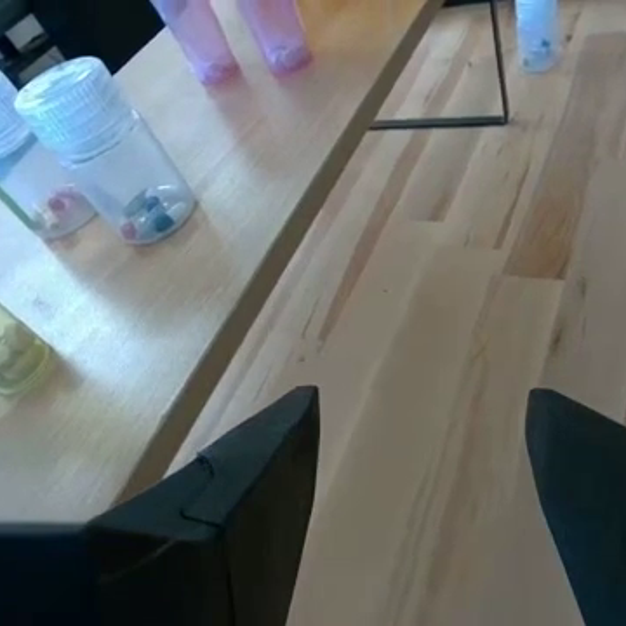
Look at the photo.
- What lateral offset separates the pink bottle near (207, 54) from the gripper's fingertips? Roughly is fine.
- left by 10 cm
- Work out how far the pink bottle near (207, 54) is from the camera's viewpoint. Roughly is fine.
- 29 cm
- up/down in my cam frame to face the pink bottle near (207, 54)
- up
